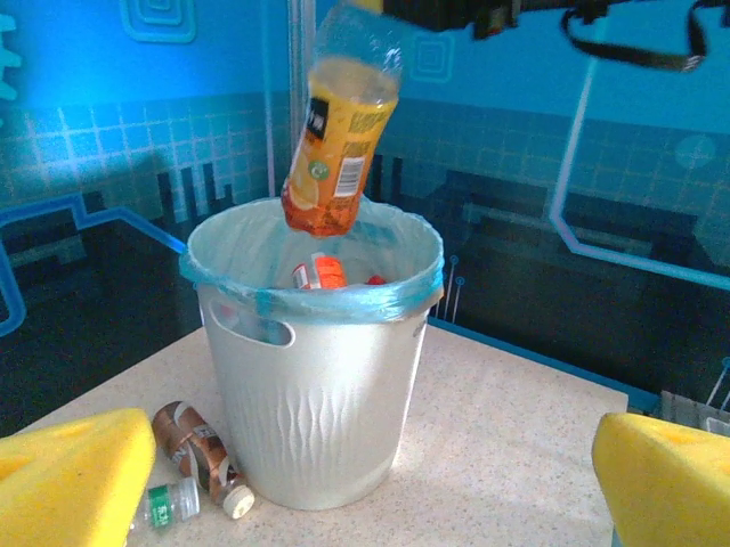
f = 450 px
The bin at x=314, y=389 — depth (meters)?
0.410

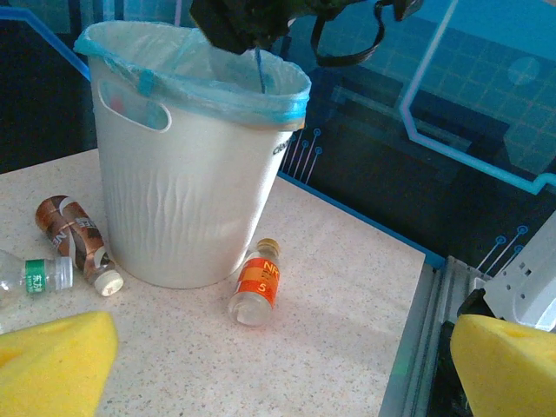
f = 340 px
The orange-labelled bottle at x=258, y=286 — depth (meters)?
0.446

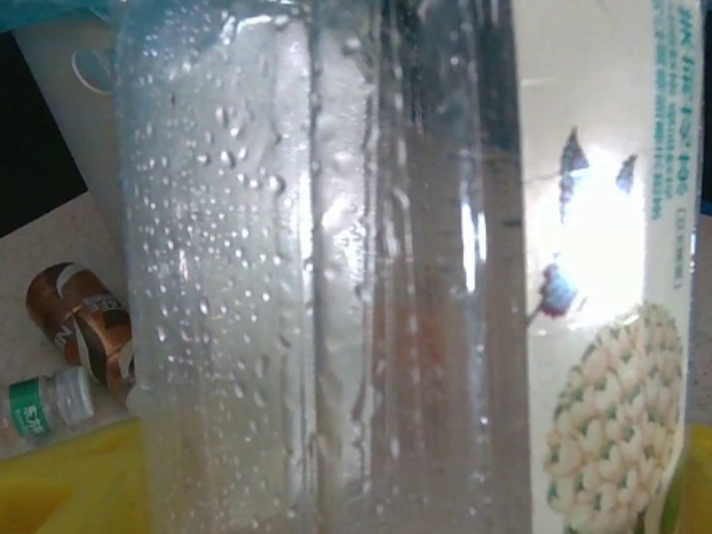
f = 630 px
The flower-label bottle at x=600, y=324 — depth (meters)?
0.060

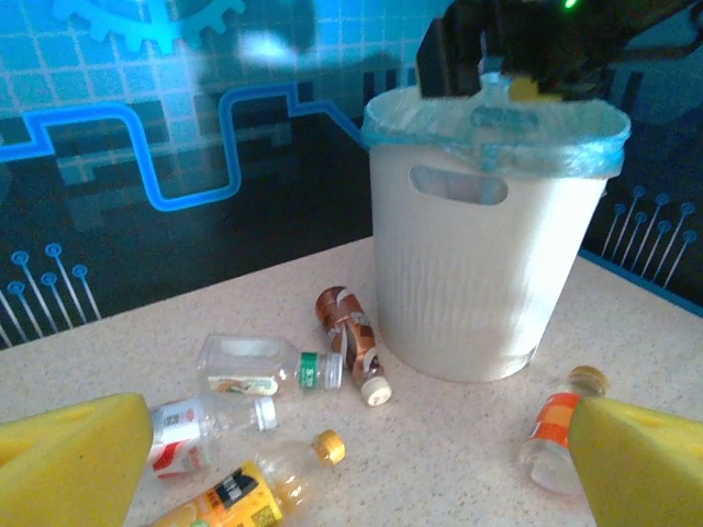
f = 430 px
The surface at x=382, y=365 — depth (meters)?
0.547

